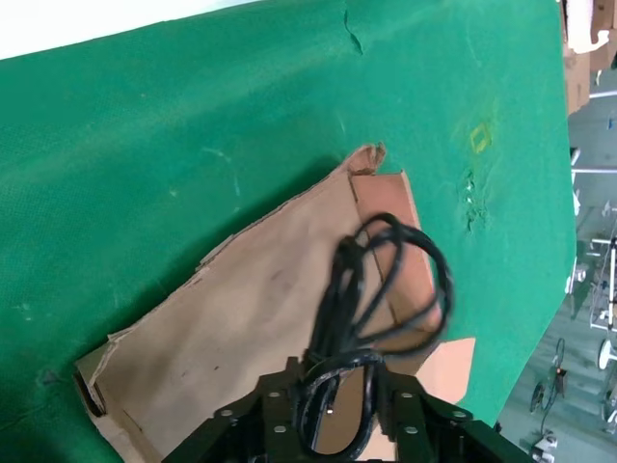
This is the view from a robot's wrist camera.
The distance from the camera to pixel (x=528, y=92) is 54.6 cm.
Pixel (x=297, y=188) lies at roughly 29.6 cm from the camera.
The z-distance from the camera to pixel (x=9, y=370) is 18.8 cm.
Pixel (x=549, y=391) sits 335.4 cm from the camera.
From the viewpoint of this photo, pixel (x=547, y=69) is 57.8 cm away.
